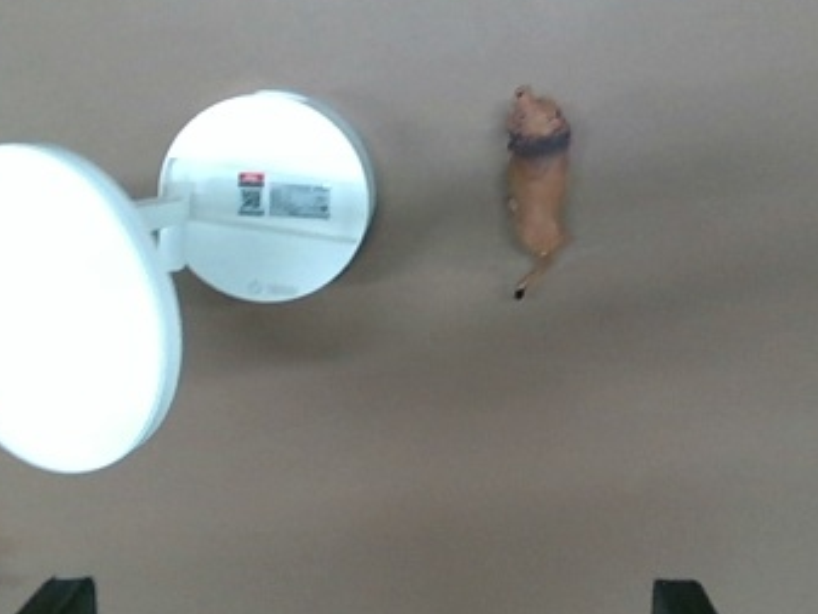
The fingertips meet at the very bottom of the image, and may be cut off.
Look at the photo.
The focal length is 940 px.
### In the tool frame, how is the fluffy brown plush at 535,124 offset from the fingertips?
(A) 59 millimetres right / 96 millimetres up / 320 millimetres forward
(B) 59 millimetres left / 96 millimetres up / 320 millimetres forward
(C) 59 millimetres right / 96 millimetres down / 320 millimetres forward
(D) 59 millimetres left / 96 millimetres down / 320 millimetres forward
A

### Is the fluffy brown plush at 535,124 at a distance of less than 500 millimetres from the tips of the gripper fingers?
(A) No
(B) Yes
B

